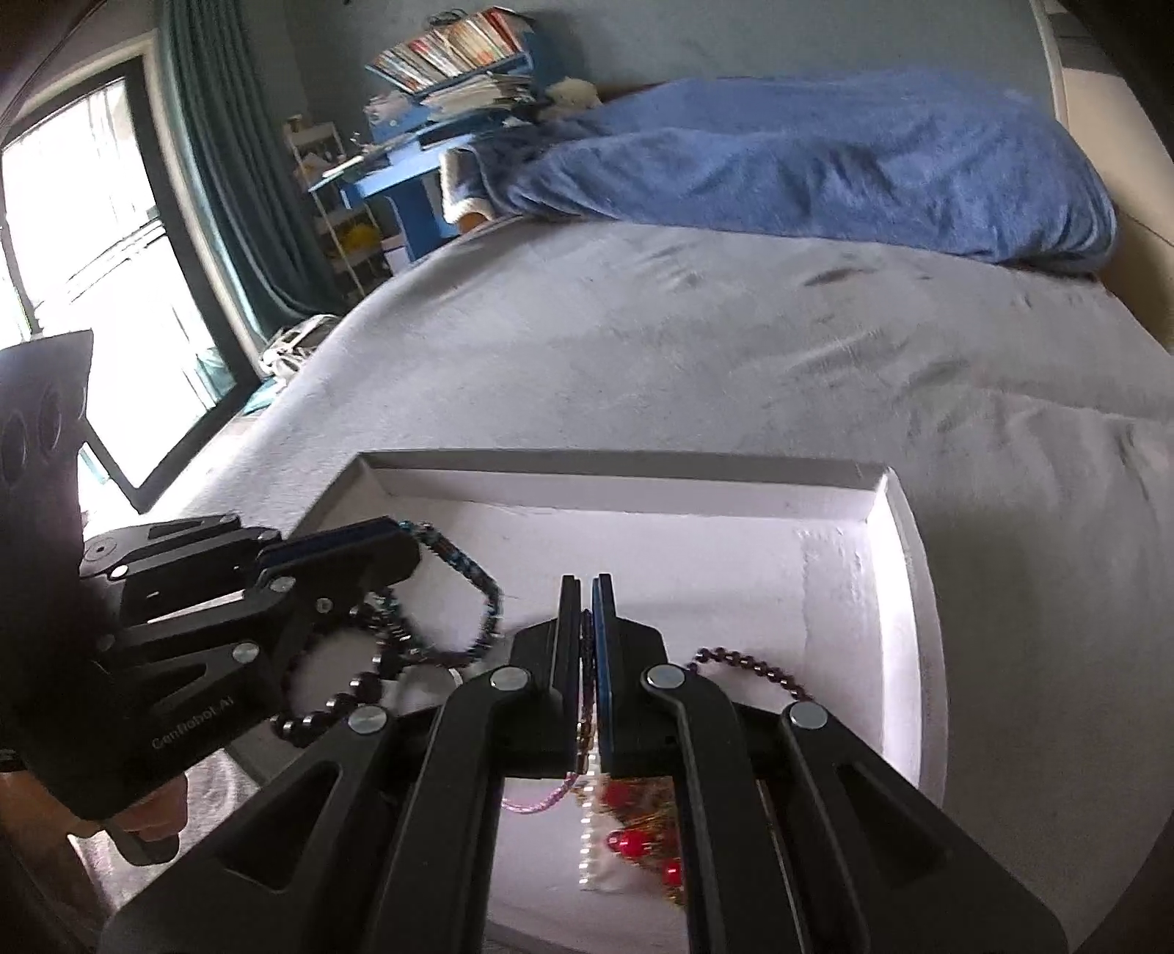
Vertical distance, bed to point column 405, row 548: 0.070 m
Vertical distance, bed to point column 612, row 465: 0.033 m
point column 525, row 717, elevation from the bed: 0.091 m
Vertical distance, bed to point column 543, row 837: 0.000 m
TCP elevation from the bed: 0.056 m
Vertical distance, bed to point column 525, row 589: 0.000 m
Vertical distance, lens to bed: 0.169 m
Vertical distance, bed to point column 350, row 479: 0.029 m
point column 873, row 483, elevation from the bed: 0.033 m
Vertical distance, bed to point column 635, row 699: 0.086 m
